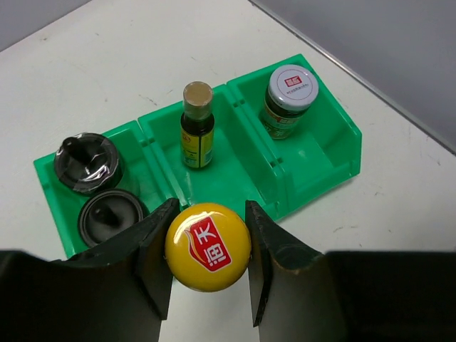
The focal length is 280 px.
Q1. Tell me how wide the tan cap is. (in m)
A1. 0.025 meters.

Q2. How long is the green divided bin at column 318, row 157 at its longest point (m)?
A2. 0.180 meters.

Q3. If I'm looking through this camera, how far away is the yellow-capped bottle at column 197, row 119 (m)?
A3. 0.277 meters.

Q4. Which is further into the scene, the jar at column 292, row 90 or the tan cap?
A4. The jar.

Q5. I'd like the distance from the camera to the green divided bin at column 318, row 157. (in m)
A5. 0.417 meters.

